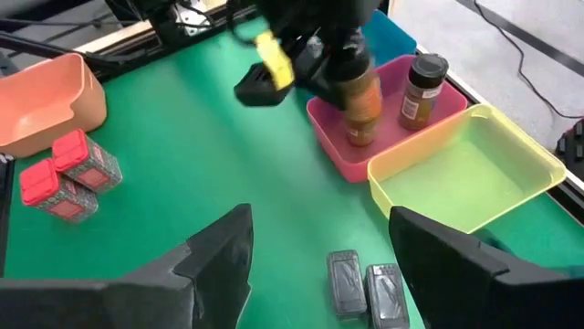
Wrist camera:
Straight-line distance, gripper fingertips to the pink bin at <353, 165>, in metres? About 0.264 m from the pink bin at <353, 165>.
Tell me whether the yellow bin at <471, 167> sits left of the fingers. no
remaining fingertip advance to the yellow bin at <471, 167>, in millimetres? The yellow bin at <471, 167>: 282 mm.
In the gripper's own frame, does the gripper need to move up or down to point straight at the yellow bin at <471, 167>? It's down in the gripper's frame.
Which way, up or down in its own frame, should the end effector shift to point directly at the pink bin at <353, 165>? It's down in the gripper's frame.
